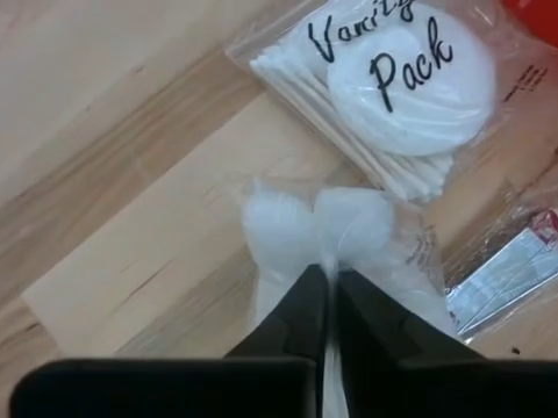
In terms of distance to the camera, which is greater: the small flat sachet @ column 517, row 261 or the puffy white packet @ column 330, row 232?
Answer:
the small flat sachet
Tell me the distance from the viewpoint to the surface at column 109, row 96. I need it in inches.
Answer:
approx. 6.5 in
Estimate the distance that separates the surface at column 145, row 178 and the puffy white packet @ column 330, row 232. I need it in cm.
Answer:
approx. 8.4 cm
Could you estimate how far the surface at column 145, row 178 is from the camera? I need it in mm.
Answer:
approx. 161 mm
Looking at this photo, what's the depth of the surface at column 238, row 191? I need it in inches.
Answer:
approx. 6.2 in
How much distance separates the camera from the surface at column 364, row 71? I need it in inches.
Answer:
approx. 5.2 in
